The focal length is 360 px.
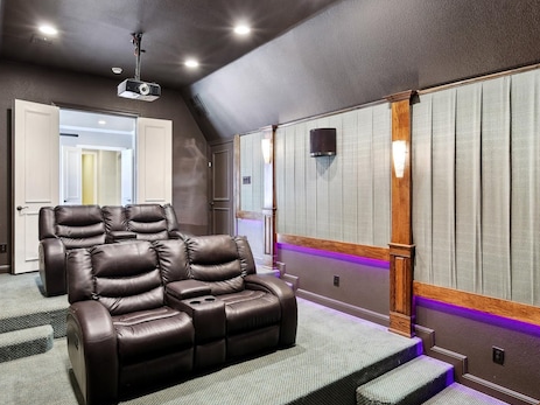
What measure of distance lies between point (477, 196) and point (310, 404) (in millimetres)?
2071

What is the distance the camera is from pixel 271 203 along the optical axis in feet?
16.5

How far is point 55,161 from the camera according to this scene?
15.3 ft

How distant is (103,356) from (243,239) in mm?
1793

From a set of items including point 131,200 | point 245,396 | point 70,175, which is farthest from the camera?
point 70,175

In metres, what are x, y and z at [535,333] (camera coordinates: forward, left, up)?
(2.80, -1.90, -0.94)

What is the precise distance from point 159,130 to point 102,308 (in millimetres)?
3980

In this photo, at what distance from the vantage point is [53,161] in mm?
4626

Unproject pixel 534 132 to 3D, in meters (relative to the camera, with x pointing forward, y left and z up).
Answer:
(2.76, -1.90, 0.51)

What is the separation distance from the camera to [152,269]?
2952mm

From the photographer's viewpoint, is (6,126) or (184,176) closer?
(6,126)

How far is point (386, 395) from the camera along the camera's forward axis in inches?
105

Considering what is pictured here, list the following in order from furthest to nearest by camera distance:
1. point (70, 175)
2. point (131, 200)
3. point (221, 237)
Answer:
point (70, 175) → point (131, 200) → point (221, 237)

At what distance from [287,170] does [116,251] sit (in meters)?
2.66

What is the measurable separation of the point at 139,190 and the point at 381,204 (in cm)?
370

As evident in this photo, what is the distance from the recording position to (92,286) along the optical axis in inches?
103

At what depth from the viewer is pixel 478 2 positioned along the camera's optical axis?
2581 mm

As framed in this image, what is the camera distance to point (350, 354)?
304 centimetres

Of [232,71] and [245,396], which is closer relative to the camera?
[245,396]

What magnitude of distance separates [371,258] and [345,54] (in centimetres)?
206

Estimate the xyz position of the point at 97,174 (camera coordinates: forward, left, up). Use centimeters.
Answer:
(914, 456, 74)

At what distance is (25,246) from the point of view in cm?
439

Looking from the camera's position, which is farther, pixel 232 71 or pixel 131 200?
pixel 131 200
